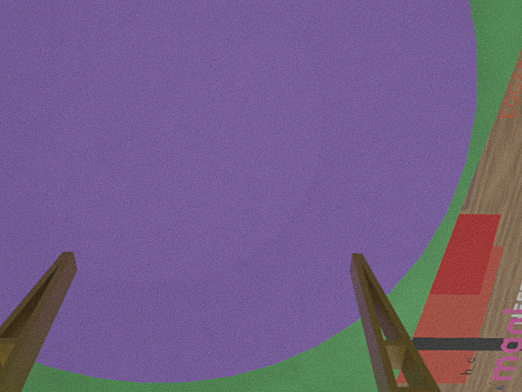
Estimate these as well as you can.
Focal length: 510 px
**How should the jaws travel relative to themselves to get to the point at (281,114)?**
right: 2.0 centimeters / up: 0.3 centimeters / forward: 8.9 centimeters

**Where does the point at (369,137) sit, left or right, with respect to the gripper?**
right

**how far is the point at (236,39) off the gripper centerline, left or right?**
right: 0.3 centimeters

**Determine the vertical component, in the gripper camera image, of the point at (236,39)'s offset from the gripper's pointing line.**
up: 3.2 centimeters

**What is the remaining forward travel for the fingers to reach the point at (369,137)?**
8.3 centimeters

